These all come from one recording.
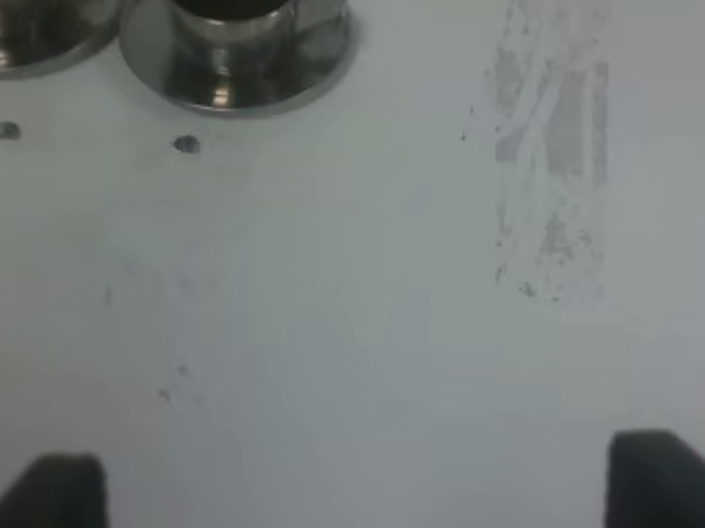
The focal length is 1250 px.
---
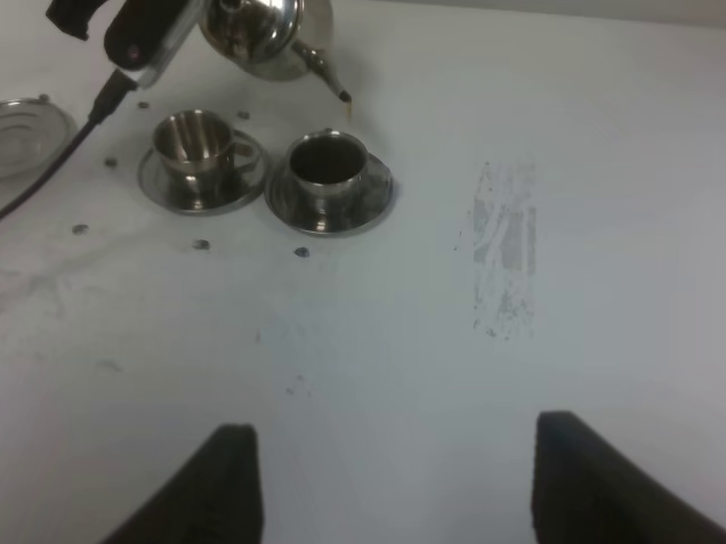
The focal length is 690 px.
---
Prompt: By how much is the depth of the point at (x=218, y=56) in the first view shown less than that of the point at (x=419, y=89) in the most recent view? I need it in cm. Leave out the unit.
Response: 12.7

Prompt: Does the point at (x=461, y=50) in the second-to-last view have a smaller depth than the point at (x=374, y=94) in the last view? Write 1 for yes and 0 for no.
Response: 1

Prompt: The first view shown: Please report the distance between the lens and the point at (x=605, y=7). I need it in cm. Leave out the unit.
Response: 52.3

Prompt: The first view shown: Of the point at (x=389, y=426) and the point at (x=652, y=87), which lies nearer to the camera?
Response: point at (x=389, y=426)

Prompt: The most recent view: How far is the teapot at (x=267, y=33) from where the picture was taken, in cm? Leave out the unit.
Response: 42.0

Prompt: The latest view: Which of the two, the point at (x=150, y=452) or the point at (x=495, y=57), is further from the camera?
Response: point at (x=495, y=57)

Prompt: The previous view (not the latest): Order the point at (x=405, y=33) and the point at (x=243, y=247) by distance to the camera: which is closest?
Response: point at (x=243, y=247)

